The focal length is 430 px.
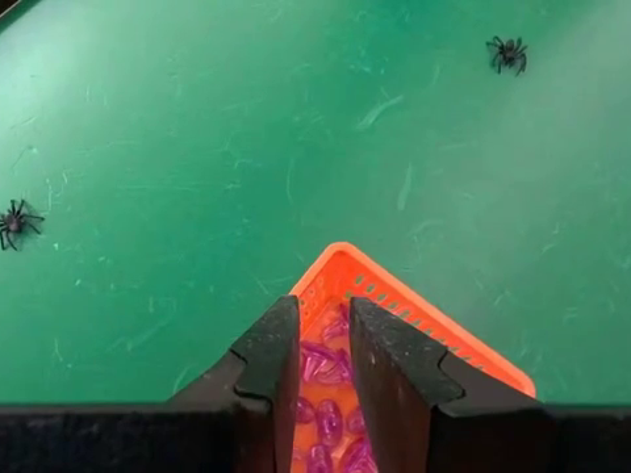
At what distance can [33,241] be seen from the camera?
0.836 feet

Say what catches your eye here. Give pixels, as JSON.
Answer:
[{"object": "orange tray", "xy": [414, 322]}]

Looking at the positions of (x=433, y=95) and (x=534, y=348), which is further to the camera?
(x=433, y=95)

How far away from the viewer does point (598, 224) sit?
27.9 cm

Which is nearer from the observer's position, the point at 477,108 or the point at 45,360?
the point at 45,360

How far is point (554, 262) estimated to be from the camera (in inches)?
10.63

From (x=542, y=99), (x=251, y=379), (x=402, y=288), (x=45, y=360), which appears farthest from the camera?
(x=542, y=99)

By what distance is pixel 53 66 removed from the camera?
11.56 inches

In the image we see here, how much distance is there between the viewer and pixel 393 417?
73 millimetres

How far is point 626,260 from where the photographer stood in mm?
273

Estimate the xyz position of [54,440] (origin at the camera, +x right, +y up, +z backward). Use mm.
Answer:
(-22, -17, -34)

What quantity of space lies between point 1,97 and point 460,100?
1.056ft

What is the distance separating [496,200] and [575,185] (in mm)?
54

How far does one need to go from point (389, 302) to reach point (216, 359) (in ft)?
0.345

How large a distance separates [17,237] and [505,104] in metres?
0.336

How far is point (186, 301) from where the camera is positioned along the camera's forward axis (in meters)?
0.249

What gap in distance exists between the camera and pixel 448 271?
0.265 metres

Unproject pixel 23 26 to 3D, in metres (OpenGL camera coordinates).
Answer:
(-0.219, 0.157, -0.302)
